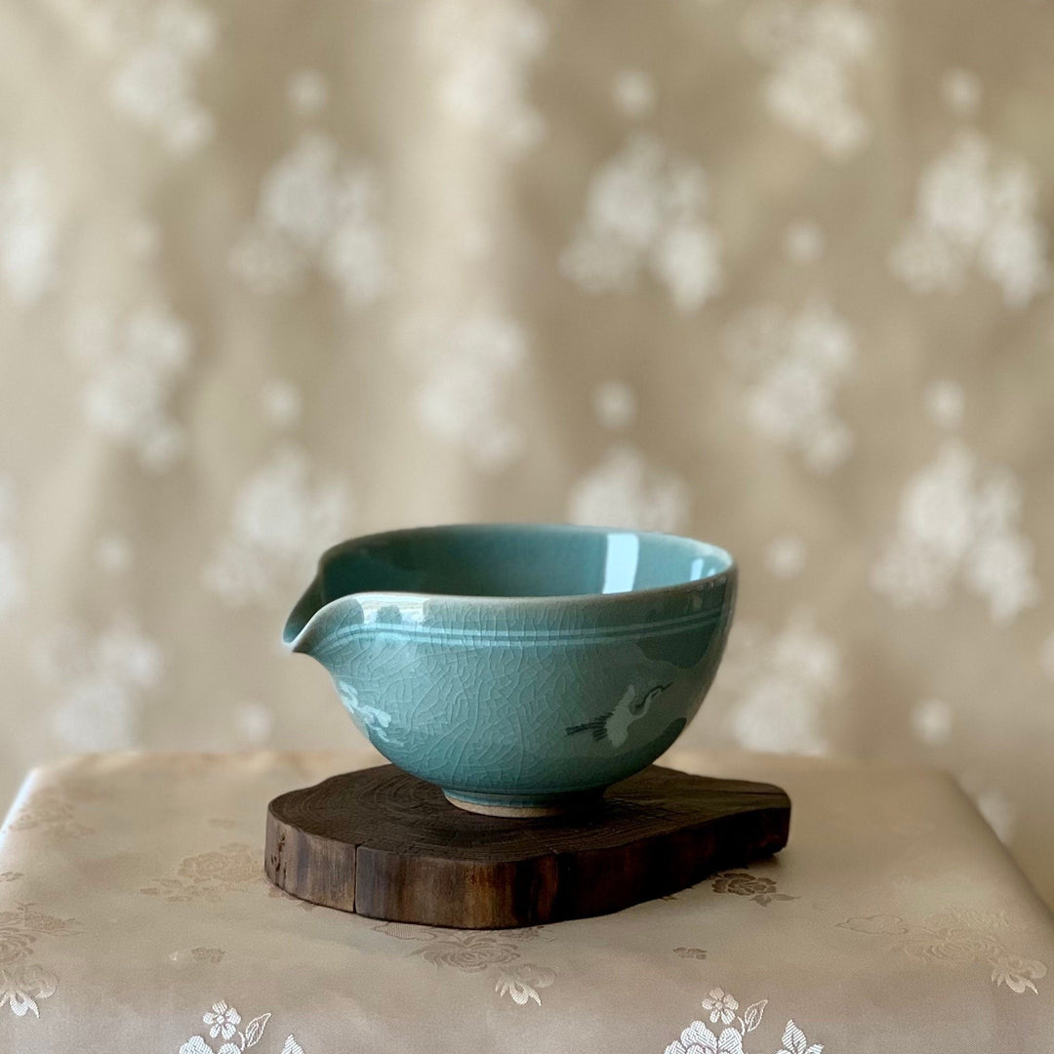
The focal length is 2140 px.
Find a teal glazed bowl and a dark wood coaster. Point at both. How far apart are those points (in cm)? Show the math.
Teal glazed bowl: at (519, 651), depth ~ 70.9 cm
Dark wood coaster: at (510, 858), depth ~ 72.2 cm
Gap across the image ~ 7.1 cm
Depth gap = 72.2 - 70.9 = 1.3 cm
Straight-line distance = sqrt(gap across the image**2 + depth gap**2) = sqrt(7.1**2 + 1.3**2) = 7.2 cm
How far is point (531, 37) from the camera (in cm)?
107.5
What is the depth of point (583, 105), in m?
1.080
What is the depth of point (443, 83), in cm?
107.9
